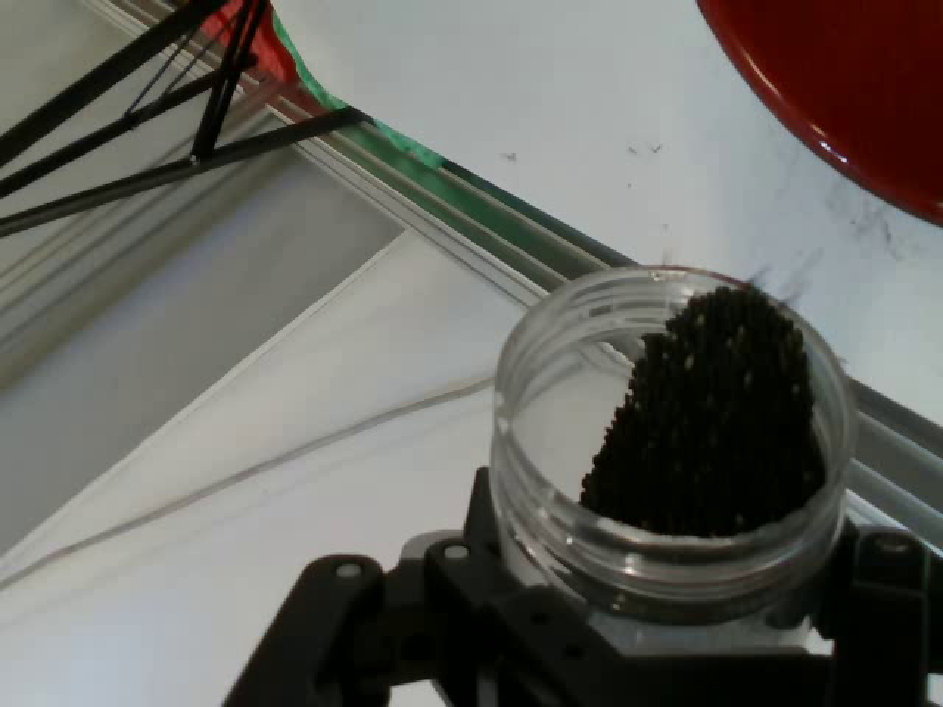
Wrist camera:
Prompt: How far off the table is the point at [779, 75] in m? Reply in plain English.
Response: Relative to the table, the height of the point at [779, 75] is 0.054m.

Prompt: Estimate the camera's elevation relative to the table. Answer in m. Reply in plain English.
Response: The camera is 0.208m above the table.

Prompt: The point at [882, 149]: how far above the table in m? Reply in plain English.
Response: The point at [882, 149] is 0.053m above the table.

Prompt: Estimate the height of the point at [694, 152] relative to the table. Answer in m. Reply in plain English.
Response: The point at [694, 152] is 0.000m above the table.

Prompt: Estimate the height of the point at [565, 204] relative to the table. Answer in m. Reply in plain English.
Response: The point at [565, 204] is 0.000m above the table.

